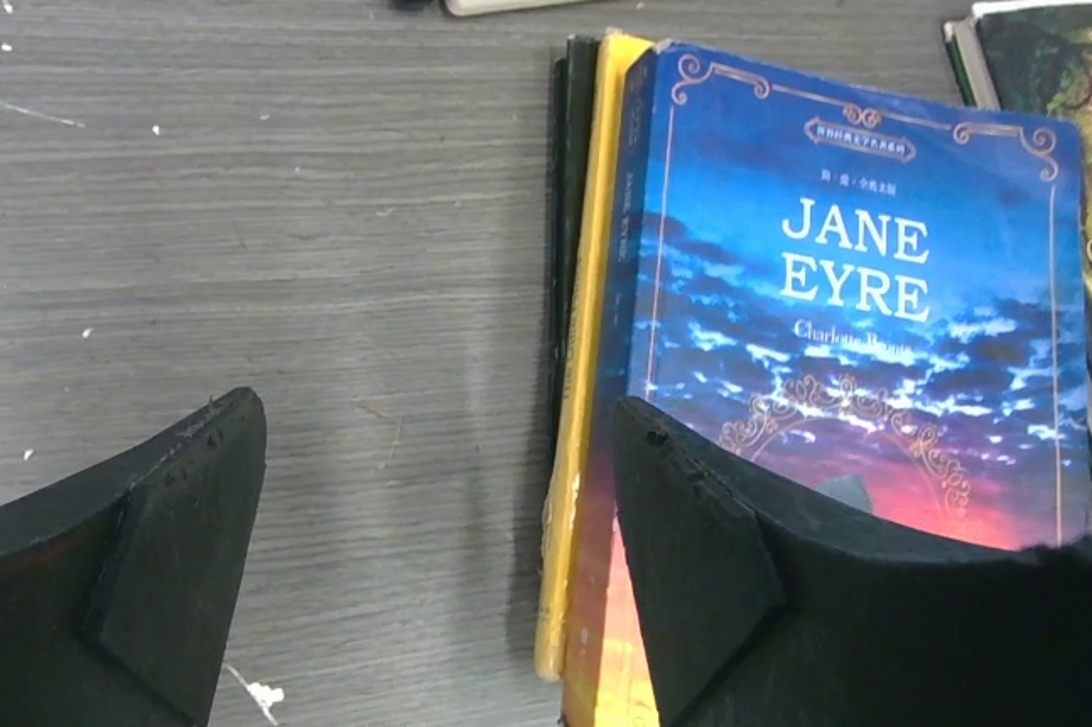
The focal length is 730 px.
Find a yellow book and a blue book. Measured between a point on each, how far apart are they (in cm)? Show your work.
Yellow book: pixel (623, 48), depth ≈ 25.5 cm
Blue book: pixel (843, 314), depth ≈ 22.1 cm
Offset across the image ≈ 11.1 cm
Depth offset = 25.5 − 22.1 = 3.4 cm
Total distance = √(offset across the image² + depth offset²) = √(11.1² + 3.4²) = 11.6 cm
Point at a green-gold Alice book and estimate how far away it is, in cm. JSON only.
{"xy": [1055, 56], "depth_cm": 31.8}
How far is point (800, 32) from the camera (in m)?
0.31
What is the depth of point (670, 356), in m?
0.21
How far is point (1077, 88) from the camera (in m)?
0.32
